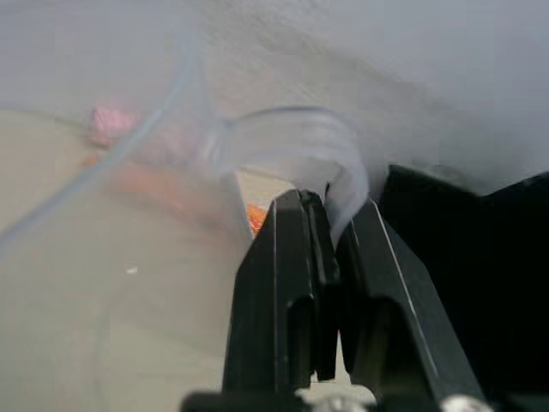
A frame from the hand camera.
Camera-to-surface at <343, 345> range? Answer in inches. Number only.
2.6
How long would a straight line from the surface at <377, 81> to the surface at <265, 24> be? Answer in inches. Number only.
7.2
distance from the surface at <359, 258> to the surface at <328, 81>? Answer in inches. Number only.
18.9
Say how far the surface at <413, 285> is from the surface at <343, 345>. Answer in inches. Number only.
0.7
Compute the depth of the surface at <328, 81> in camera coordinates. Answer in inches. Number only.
19.7
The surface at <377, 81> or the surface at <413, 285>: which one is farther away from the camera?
surface at <377, 81>
